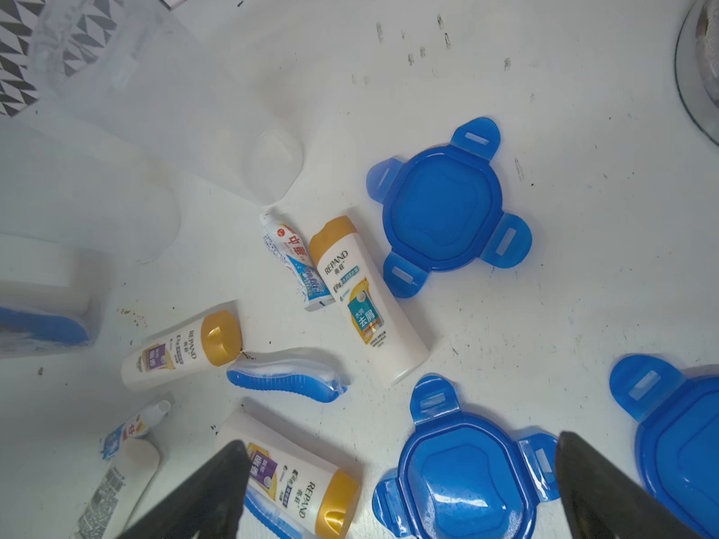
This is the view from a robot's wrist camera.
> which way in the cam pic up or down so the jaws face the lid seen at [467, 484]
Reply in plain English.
Should be down.
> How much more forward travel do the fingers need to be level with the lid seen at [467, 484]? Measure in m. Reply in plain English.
0.052 m.
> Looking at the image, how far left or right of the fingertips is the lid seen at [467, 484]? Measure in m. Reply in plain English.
My estimate is 0.050 m to the right.
